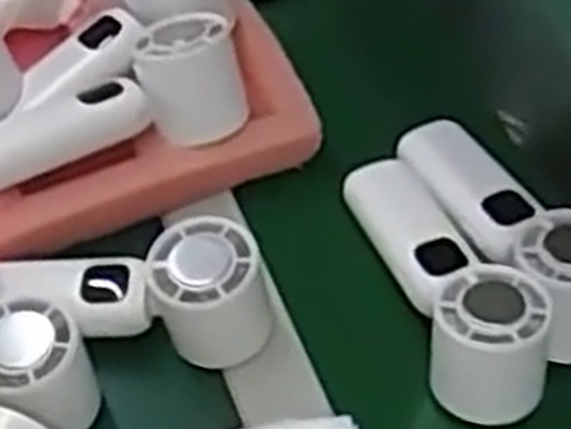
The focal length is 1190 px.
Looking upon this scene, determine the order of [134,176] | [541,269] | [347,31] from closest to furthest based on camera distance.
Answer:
[541,269] < [134,176] < [347,31]

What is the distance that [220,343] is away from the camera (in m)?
0.585

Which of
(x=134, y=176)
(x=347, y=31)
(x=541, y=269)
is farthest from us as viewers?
(x=347, y=31)

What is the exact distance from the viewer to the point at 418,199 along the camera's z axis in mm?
643

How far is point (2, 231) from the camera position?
23.91 inches

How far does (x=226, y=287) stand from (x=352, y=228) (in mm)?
118

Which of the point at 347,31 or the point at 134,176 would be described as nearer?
the point at 134,176

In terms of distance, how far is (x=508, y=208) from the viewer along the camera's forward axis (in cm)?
62.5

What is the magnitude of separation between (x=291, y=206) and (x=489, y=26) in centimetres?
18.4

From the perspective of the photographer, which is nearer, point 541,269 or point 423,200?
point 541,269

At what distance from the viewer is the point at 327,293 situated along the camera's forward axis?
2.067 feet

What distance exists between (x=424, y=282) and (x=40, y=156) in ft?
0.684

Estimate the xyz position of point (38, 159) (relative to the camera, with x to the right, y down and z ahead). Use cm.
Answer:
(-12.9, -2.9, 61.5)

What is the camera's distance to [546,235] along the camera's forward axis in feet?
1.932

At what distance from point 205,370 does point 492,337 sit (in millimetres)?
142

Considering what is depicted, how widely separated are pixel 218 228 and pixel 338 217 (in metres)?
0.104

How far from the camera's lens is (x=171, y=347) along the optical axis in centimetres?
58.8

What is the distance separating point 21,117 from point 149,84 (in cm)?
7.0

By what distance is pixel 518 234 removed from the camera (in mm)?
597

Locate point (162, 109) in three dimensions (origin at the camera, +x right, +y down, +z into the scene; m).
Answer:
(-0.066, -0.056, 0.630)

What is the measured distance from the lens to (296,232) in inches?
25.66

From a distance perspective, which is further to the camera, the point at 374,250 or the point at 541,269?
the point at 374,250

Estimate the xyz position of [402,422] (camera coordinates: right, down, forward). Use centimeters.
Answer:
(5.8, 10.4, 59.6)
